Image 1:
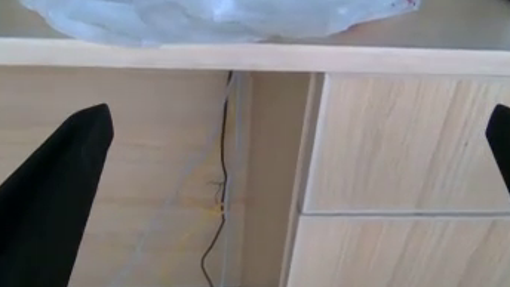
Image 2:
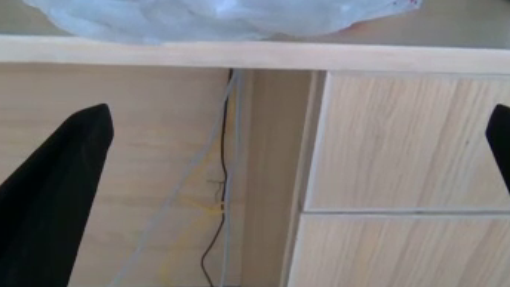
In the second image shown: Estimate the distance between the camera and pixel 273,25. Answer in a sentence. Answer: The camera is 24.7 centimetres from pixel 273,25.
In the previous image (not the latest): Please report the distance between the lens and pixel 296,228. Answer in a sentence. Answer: Pixel 296,228 sits about 39.7 centimetres away.
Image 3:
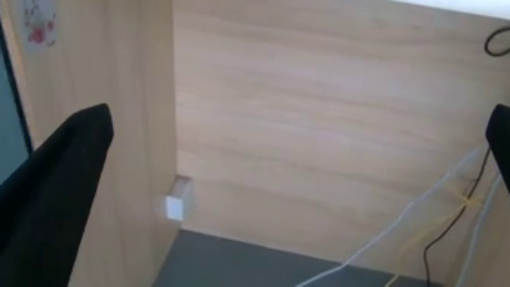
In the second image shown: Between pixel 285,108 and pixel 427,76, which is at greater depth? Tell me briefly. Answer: Looks like pixel 285,108.
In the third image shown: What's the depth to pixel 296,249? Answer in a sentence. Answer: That's 128.2 centimetres.
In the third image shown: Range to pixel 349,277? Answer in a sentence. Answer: It's 122.4 centimetres away.
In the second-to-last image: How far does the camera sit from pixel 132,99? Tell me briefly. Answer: About 84.2 centimetres.
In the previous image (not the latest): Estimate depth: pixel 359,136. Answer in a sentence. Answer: The camera is 33.4 centimetres from pixel 359,136.
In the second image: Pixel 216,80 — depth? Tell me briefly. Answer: Looks like 82.2 centimetres.
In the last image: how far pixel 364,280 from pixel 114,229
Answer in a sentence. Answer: I get 64.7 centimetres.
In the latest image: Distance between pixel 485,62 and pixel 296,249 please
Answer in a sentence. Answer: It's about 67.1 centimetres.
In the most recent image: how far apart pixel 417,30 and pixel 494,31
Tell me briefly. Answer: Around 13.5 centimetres, point to point.
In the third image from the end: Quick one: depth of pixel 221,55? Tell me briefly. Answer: Depth: 28.3 centimetres.
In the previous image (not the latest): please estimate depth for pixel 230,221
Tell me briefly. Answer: 102.1 centimetres.
